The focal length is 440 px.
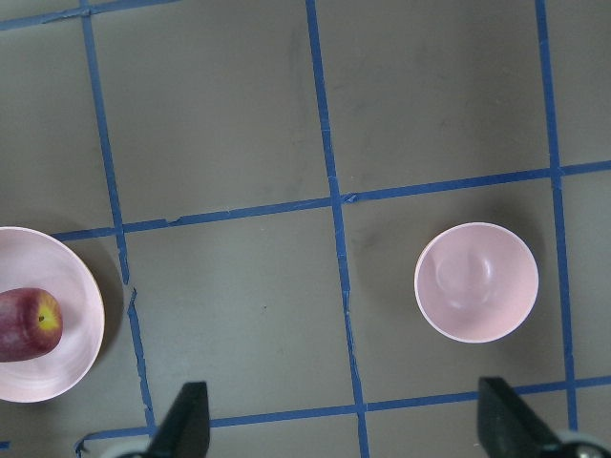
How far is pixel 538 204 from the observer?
1.553ft

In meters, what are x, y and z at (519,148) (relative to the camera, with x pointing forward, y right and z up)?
(0.468, 0.225, 0.087)

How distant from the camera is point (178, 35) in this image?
0.47 meters

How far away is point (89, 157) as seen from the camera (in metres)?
0.49

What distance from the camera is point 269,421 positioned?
506 mm

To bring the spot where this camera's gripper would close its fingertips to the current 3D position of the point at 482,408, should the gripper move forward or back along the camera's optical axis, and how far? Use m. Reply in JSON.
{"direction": "back", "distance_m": 0.018}

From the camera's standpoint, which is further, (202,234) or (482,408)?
(202,234)

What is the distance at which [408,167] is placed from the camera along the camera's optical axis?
1.556 ft

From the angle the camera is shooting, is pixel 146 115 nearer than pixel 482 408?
No

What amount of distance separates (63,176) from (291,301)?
0.29 m

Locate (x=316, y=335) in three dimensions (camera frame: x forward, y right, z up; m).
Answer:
(0.495, 0.011, -0.117)

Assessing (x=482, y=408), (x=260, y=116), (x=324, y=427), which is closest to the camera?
(x=482, y=408)

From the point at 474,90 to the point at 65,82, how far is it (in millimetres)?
438

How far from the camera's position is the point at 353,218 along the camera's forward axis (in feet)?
1.58

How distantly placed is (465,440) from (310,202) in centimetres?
32.1

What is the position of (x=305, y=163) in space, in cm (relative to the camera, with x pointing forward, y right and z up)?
(47.7, -0.1, 7.2)

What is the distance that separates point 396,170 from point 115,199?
30.9 cm

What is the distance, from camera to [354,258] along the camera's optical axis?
486 millimetres

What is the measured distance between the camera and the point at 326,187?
47.9cm

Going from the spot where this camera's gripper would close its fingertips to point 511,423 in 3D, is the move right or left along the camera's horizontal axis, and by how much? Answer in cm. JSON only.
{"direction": "right", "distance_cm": 4.4}

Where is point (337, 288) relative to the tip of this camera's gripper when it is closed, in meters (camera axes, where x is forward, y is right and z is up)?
(0.329, 0.022, -0.006)

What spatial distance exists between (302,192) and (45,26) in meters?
0.33

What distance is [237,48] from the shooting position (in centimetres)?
46.8

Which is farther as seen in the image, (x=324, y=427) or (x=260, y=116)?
(x=324, y=427)

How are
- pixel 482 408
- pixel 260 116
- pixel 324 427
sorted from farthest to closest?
pixel 324 427, pixel 260 116, pixel 482 408

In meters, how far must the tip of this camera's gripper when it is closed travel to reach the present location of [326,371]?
0.35

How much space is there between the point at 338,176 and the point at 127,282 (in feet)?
0.86
